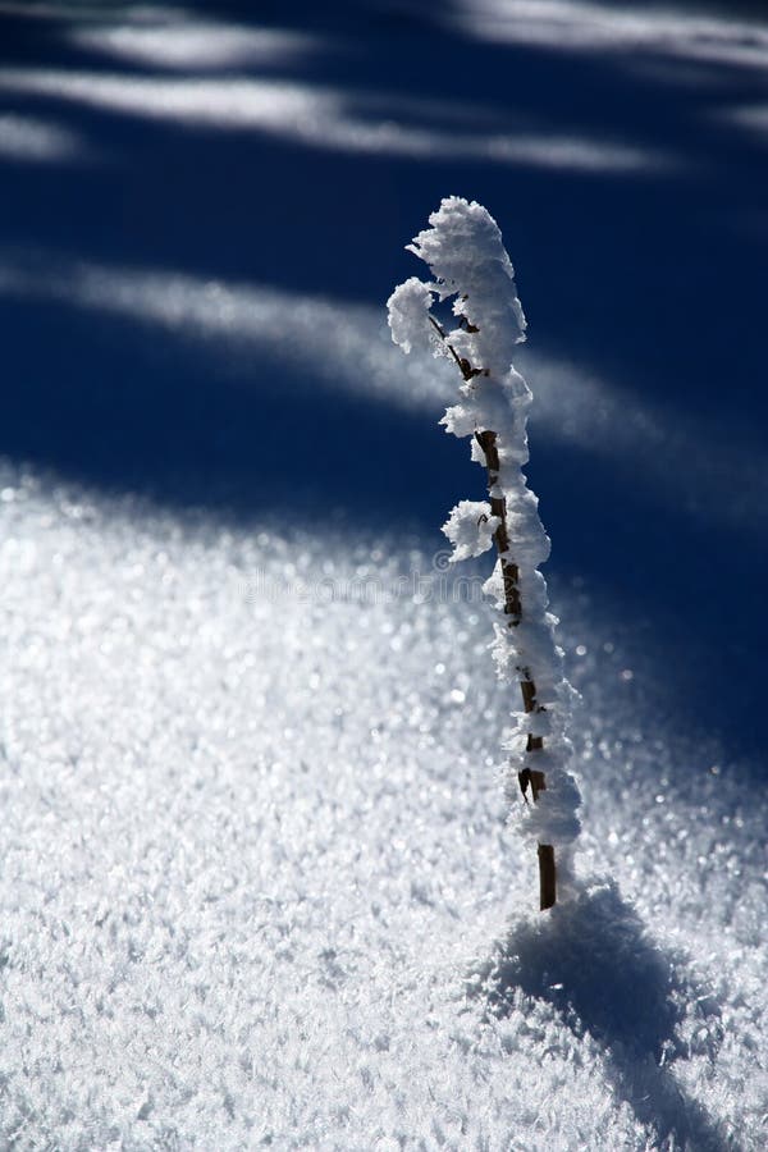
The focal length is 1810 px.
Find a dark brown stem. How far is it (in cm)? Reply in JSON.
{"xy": [511, 618], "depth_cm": 49.7}
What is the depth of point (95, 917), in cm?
54.8
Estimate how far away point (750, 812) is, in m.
0.65
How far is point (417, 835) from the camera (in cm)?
61.3
